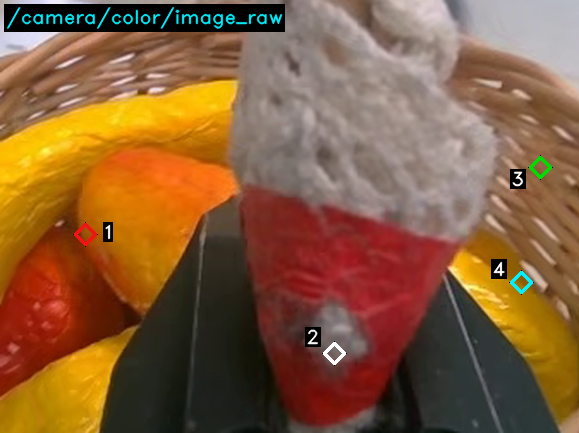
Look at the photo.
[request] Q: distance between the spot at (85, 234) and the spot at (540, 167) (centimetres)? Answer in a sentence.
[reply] The spot at (85, 234) and the spot at (540, 167) sit about 12.7 cm from each other.
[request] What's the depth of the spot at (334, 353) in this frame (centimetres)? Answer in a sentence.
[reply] From where the picture was taken, the spot at (334, 353) is about 5.9 cm away.
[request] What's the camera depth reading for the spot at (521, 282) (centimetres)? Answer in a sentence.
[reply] The z-distance from the camera to the spot at (521, 282) is 18.7 cm.
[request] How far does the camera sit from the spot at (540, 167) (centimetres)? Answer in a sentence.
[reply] The spot at (540, 167) sits 19.4 cm from the camera.
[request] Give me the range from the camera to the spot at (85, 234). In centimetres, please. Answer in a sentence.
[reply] The depth of the spot at (85, 234) is 18.1 cm.
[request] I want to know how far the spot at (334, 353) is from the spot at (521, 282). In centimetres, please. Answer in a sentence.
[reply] The direct distance between the spot at (334, 353) and the spot at (521, 282) works out to 14.0 cm.
